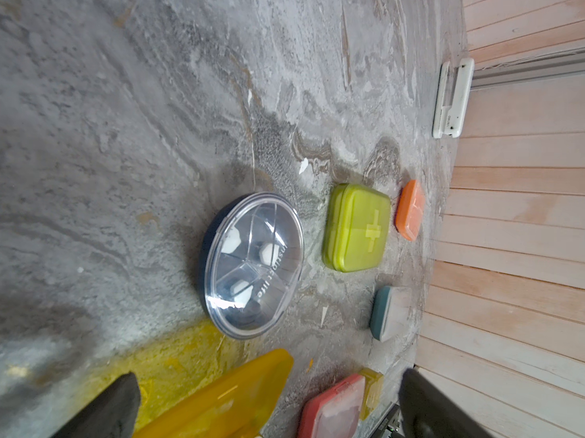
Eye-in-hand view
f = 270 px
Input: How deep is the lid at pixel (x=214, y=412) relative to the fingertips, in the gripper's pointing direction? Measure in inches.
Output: 1.1
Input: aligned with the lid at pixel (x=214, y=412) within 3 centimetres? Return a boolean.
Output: False
